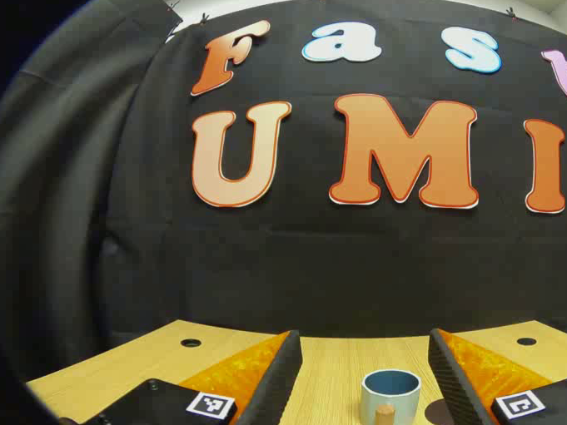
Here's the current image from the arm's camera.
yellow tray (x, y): no yellow tray in view
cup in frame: yes
